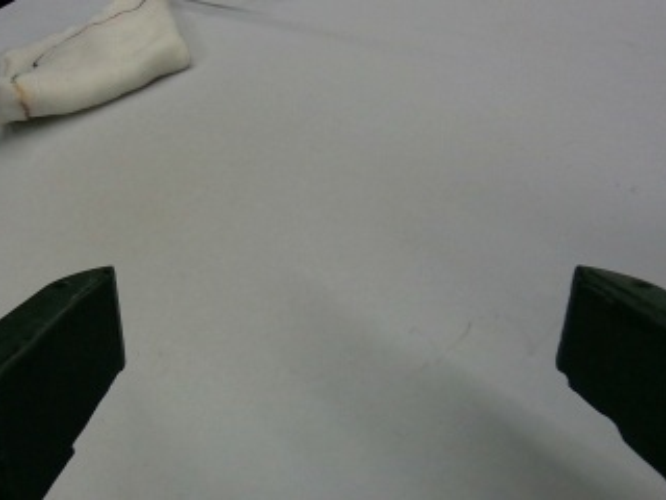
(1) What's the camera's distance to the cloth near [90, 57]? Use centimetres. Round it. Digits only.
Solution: 30
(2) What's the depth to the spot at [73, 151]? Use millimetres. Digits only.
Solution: 262
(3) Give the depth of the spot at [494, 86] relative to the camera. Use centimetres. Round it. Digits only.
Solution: 22
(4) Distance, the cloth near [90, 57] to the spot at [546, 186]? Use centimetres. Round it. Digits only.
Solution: 30
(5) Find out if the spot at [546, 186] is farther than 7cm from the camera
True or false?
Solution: True
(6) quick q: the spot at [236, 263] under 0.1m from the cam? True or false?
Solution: False
